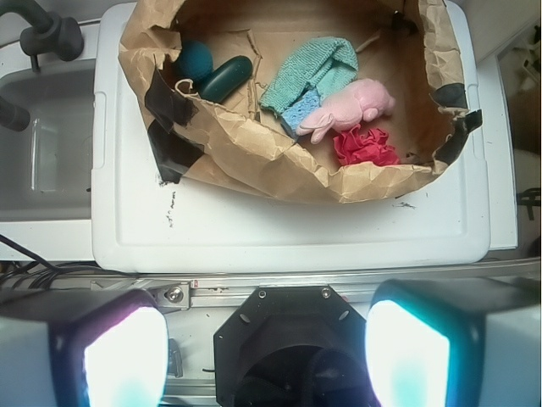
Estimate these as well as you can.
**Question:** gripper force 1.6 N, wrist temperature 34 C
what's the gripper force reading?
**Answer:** 1.6 N

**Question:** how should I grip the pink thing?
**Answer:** Gently, around its soft body

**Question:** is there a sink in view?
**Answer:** Yes, on the left

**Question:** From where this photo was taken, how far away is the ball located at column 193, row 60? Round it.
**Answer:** 26 cm

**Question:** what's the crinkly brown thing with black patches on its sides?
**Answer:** It's an open paper bag with the other items inside.

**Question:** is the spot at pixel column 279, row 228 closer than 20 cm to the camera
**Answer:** nope

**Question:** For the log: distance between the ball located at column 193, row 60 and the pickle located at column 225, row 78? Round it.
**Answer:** 3 cm

